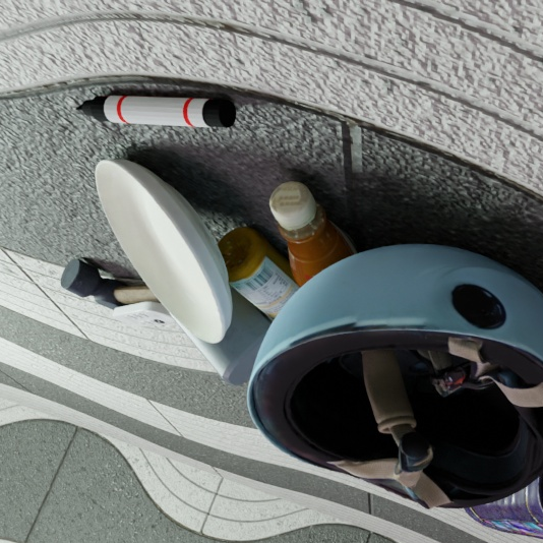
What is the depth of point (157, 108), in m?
0.655
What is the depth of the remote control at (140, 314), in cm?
110.5
